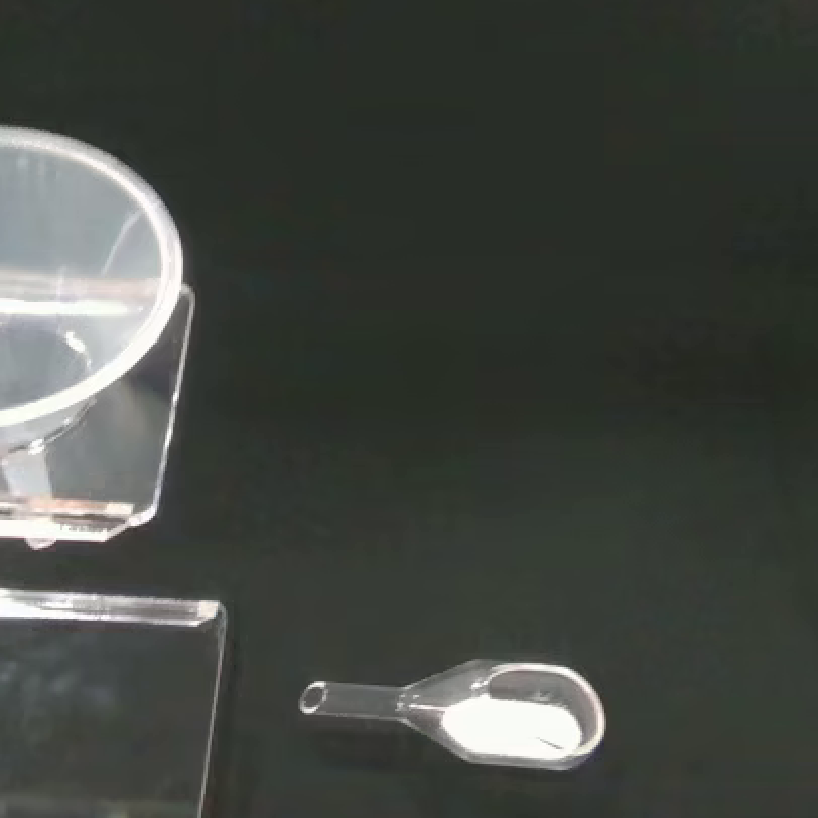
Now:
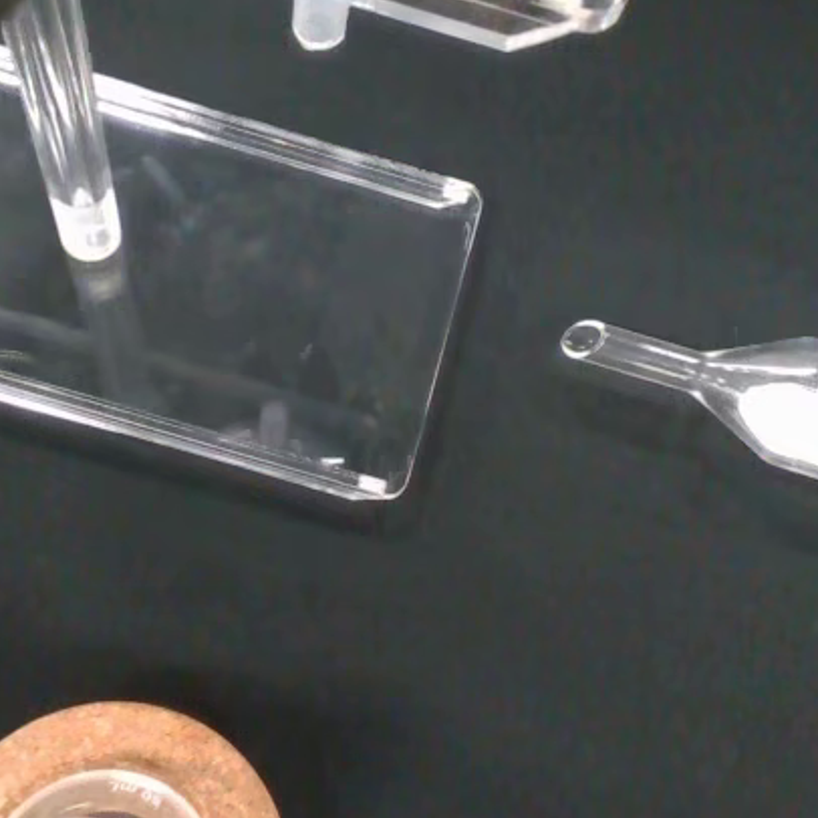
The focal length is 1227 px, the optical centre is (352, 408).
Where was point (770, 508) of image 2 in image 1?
[480, 796]
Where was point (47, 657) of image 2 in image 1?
out of view
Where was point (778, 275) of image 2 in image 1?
[455, 618]
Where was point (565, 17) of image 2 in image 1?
[125, 519]
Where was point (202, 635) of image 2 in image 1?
out of view
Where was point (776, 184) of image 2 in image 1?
[441, 553]
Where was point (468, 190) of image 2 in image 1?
[215, 607]
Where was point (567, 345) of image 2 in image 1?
[303, 704]
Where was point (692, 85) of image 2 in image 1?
[368, 497]
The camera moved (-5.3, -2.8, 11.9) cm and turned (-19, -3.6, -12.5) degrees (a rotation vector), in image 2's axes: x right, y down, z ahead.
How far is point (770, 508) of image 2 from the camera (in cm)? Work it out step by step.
Match in image 1: (480, 796)
Lens distortion: small
Without the rotation = (480, 796) rotated by (19, 3.6, 12.5) degrees = (510, 407)
Disparity in x = 510 - 770 = -260 px
Pixels from centre = 510 - 352 = 158 px
Depth = (focal length × move right - pixels from centre × move ahead) / disparity = (1227 × (-5.3) - 158 × 11.9) / (-260) = (-6503.1 - 1880.2) / (-260) = -8383.3 / (-260) = 32.2 cm
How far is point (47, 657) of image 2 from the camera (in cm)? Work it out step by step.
Match in image 1: out of view, so can't triangulate
Depth by eye ≈ 29.6 cm
